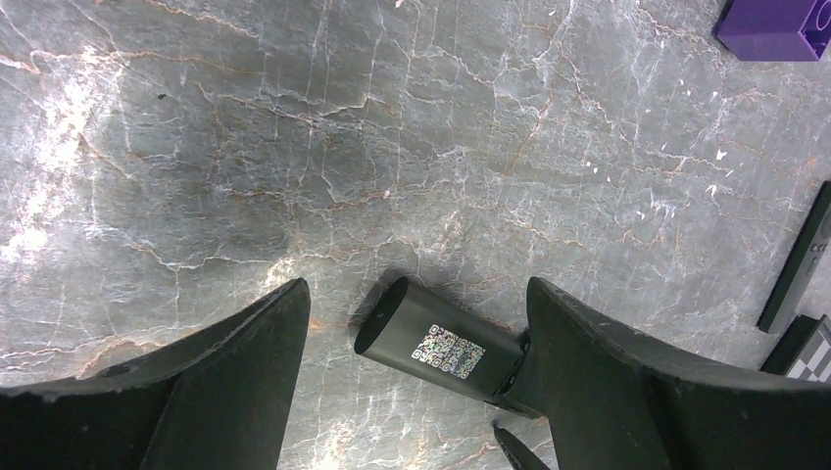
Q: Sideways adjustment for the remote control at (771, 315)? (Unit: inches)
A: 13.2 inches to the right
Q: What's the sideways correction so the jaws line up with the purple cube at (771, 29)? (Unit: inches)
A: 6.9 inches to the right
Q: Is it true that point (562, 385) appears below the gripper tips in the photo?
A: yes
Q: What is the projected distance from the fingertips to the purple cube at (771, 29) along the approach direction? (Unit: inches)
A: 5.1 inches
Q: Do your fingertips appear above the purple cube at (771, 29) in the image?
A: no
